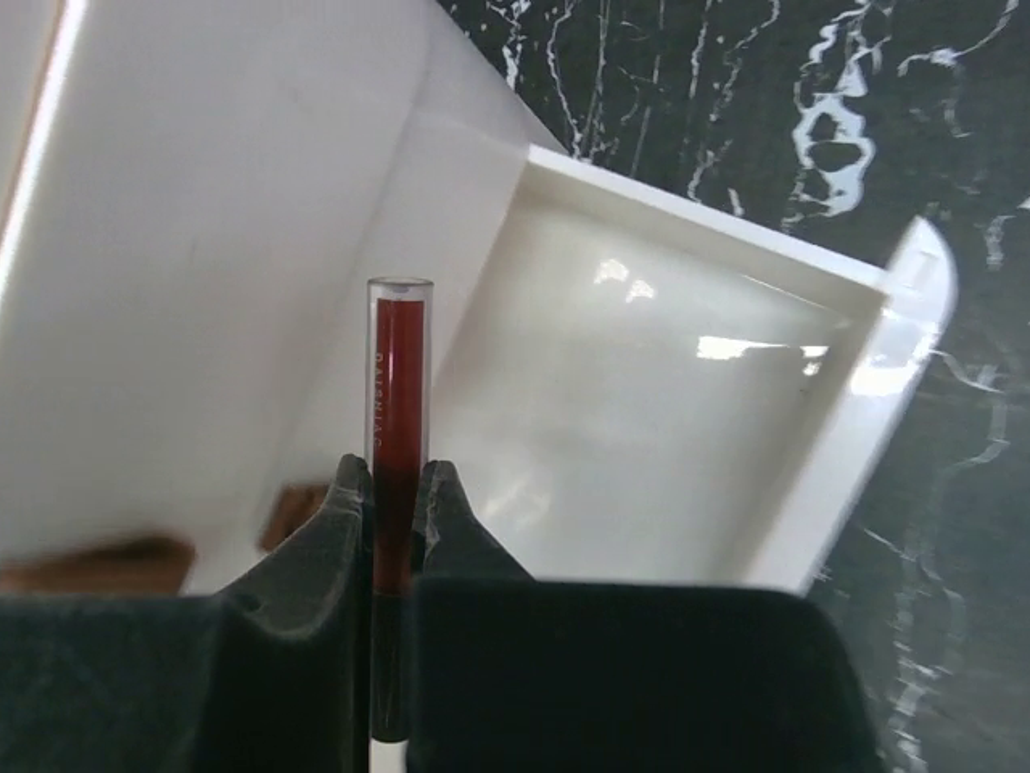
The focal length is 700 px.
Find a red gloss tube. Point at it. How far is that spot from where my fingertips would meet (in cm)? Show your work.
Where the fingertips would meet: at (403, 476), depth ≈ 14.9 cm
Red gloss tube: at (398, 297), depth ≈ 12.7 cm
Ahead = object depth - fingertip depth = 12.7 - 14.9 = -2.2 cm
Right of the fingertips ≈ 0.0 cm
Down from the fingertips ≈ -3.5 cm
Total distance = √(ahead² + right² + down²) = √((-2.2)² + 0.0² + (-3.5)²) = 4.1 cm
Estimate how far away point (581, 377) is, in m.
0.288
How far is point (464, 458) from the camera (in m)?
0.311
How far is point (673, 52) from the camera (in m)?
0.271
